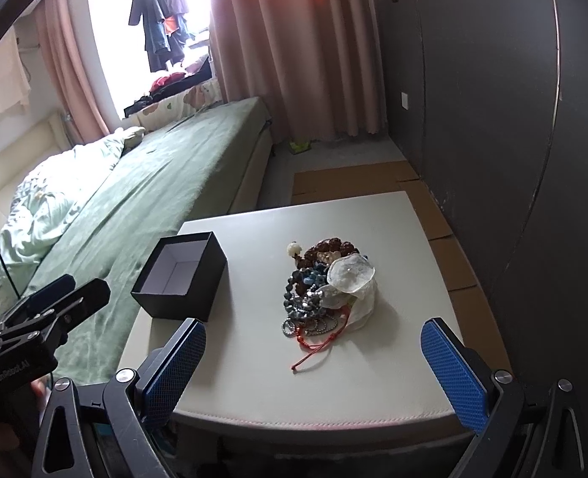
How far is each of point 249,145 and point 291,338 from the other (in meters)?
1.001

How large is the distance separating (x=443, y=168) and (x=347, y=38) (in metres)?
0.981

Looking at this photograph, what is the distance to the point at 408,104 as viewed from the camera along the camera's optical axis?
3.559ft

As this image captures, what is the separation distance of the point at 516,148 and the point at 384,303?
517mm

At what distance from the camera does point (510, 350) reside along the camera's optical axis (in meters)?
0.475

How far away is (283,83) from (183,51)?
1200 mm

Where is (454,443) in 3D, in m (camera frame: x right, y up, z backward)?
(0.363, -0.472, -0.375)

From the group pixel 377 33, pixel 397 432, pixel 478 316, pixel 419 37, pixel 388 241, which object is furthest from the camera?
pixel 377 33

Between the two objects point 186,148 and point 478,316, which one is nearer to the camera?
point 478,316

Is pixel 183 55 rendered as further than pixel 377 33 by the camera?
Yes

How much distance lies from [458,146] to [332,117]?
96.4cm

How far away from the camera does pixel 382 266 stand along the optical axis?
1.019ft

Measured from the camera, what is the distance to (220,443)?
439 mm

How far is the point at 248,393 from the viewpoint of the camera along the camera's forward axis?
0.742 ft

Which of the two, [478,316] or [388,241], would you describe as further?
[478,316]

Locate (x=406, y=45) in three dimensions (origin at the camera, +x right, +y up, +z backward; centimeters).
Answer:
(49.5, 89.7, -86.9)

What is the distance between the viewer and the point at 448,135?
0.768 m

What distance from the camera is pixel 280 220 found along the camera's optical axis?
43.0 centimetres

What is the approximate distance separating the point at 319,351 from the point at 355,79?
158.2cm

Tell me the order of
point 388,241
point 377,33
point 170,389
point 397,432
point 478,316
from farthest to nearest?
point 377,33
point 478,316
point 388,241
point 397,432
point 170,389

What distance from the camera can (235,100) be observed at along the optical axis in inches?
59.61

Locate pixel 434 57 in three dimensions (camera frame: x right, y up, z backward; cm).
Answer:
(49.4, 66.7, -67.6)

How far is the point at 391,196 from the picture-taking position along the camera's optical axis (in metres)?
0.407
